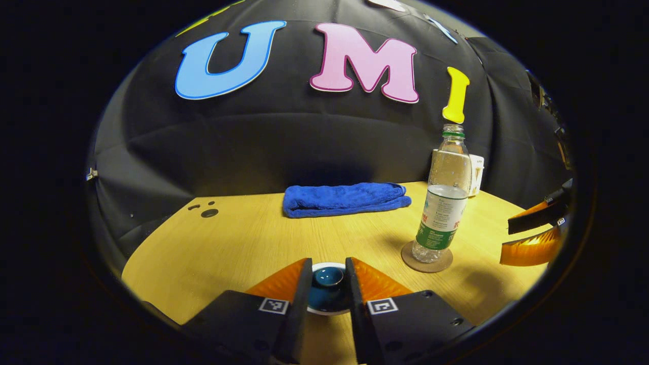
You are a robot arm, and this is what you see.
What depth would a depth sensor at the camera report for the spot at pixel (237, 227)? Answer in centimeters.

33.6 cm

Find the distance between the spot at pixel (387, 250) and the camera. Answer in centimeters.

24.7 cm

checking depth order, the spot at pixel (344, 124) or the spot at pixel (258, 290) nearer the camera?

The spot at pixel (258, 290)

Along the viewing direction, how far away is the spot at pixel (229, 172)? Answer in centimeters.

45.8 cm

What's the z-distance of the spot at pixel (295, 228) from the camera? Answer in centimeters.

34.0 cm

Distance of the spot at pixel (390, 156) from the lens? Answer in centimeters.

52.3 cm

Tell me the distance between the spot at pixel (387, 250) and the spot at pixel (237, 227). Answer in centimeters.

32.5 cm

